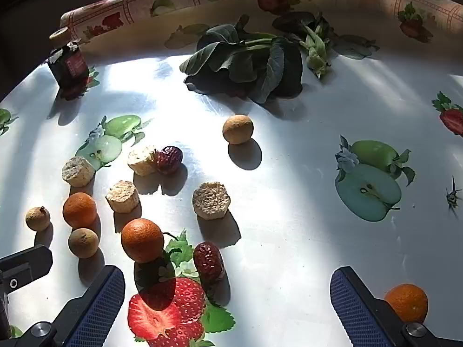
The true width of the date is 0.019m.
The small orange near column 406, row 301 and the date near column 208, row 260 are 0.132m apart.
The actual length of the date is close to 0.028m.
